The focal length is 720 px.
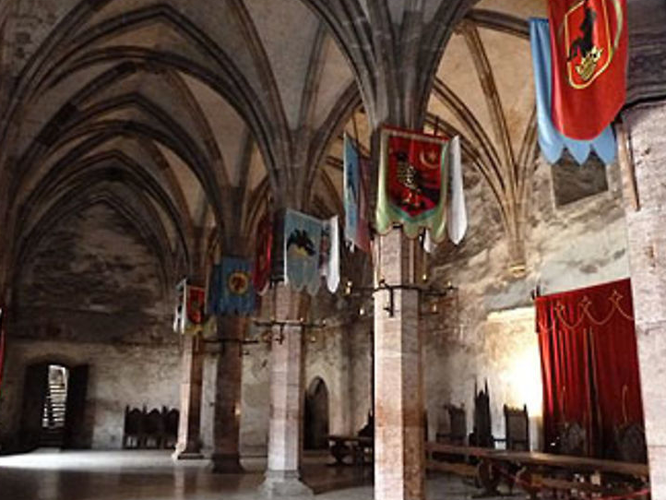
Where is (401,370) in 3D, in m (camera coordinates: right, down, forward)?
(0.80, 1.40, 8.44)

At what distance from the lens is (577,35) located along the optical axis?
5913 mm

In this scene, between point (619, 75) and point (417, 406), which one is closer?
point (619, 75)

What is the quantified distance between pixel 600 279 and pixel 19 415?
18.4 meters

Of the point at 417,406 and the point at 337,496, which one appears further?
the point at 337,496

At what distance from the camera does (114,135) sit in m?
18.7

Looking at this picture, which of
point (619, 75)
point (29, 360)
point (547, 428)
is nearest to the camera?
point (619, 75)

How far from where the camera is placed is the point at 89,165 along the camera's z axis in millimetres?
21074

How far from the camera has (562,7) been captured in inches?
242

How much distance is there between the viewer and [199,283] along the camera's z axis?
19.6 m

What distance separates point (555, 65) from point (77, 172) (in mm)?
17807

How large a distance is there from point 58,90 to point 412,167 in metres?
9.67

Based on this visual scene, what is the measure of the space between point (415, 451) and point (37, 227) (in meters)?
18.1

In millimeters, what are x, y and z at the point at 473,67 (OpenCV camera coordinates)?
(2778, -3599, 14015)

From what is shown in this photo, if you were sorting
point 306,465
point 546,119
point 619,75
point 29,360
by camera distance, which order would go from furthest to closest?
point 29,360, point 306,465, point 546,119, point 619,75

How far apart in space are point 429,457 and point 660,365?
447 inches

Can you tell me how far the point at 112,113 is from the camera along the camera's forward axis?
1790 cm

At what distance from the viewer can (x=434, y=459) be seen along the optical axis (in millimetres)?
15353

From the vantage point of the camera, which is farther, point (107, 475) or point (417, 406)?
point (107, 475)

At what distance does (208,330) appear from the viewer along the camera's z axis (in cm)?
2050

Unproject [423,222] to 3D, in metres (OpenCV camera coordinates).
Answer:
(1.11, -0.33, 8.74)

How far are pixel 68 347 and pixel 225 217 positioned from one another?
10.3m

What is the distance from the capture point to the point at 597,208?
520 inches
